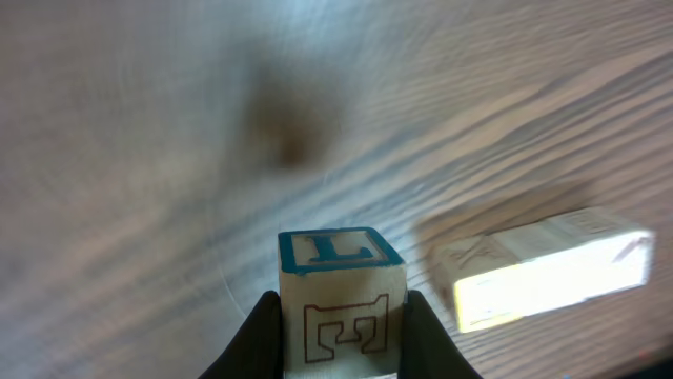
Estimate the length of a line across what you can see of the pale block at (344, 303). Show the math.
True size ~ 2.9 cm
Endpoints: (282, 307), (403, 300)
Size in pixels = sqrt((403 - 282)**2 + (307 - 300)**2) = 121 px
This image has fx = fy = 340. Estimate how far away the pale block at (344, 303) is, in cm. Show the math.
Distance = focal length * true size / size in pixels = 340 * 2.9 / 121 = 8.1 cm
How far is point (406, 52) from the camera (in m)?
0.140
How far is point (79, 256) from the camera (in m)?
0.149
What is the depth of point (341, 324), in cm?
8.2
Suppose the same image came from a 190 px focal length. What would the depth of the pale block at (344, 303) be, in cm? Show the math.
Distance = focal length * true size / size in pixels = 190 * 2.9 / 121 = 4.6 cm
